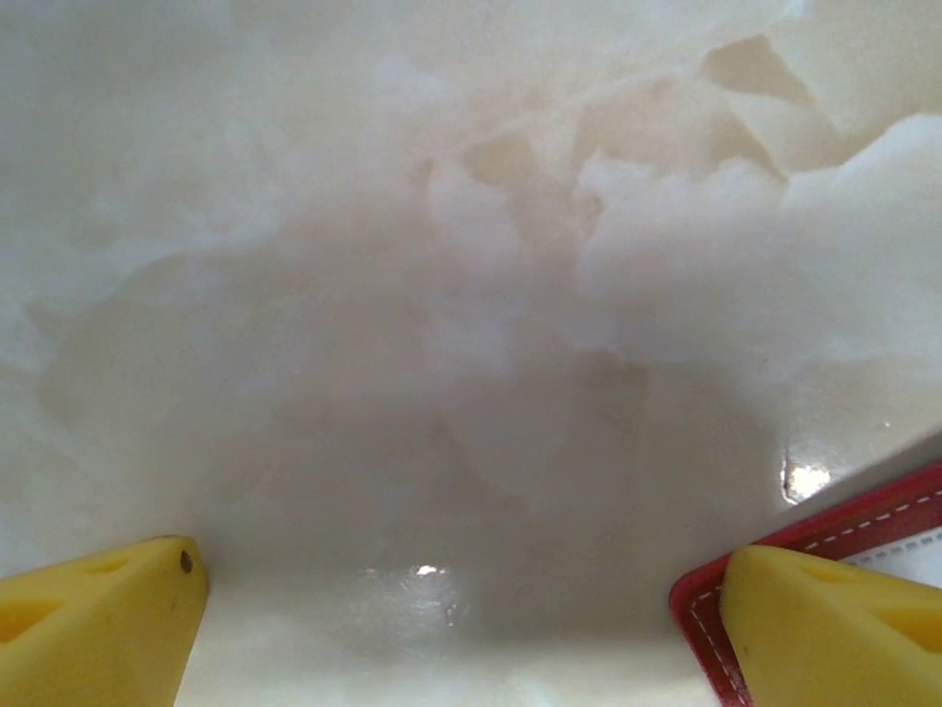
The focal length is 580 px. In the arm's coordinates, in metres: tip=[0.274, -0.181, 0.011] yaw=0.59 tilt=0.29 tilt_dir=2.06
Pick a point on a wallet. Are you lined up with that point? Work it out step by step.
Wallet: pixel (869, 519)
Spot straight below the gripper: (466, 565)
Error right in the image ~ 0.064 m
Error up in the image ~ 0.010 m
Image right, in the arm's axes = (cos(yaw), sin(yaw)) = (cos(0.59), sin(0.59)) = (0.831, 0.556)
Image up, in the arm's axes = (-sin(yaw), cos(yaw)) = (-0.556, 0.831)
Move = error right * image right + error up * image up = 0.064 * (0.831, 0.556) + 0.010 * (-0.556, 0.831) = (0.048, 0.044) m
Goal = tip + move = (0.274, -0.181) + (0.048, 0.044) = (0.322, -0.137) m
Distance to move = sqrt(0.048**2 + 0.044**2) = 0.065 m
Lined up (within 0.02 m)? 0.065 >= 0.02, so no
